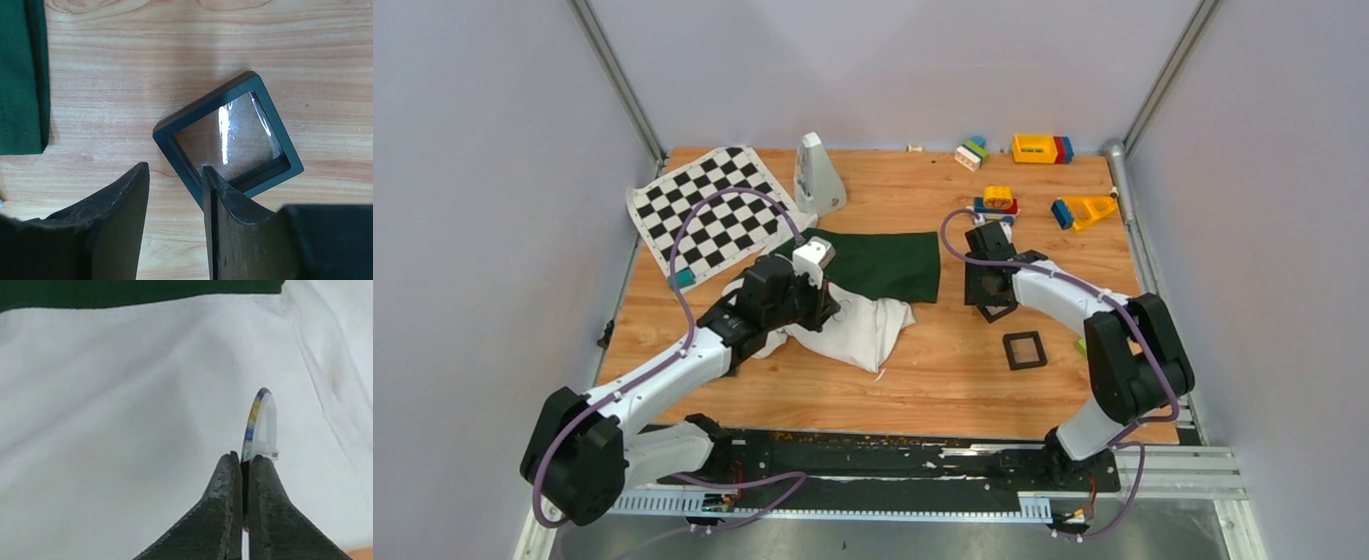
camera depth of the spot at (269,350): 0.221 metres.
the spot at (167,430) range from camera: 0.236 metres.
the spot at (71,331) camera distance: 0.239 metres.
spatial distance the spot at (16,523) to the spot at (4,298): 0.096 metres.
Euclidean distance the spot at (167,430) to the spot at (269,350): 0.056 metres.
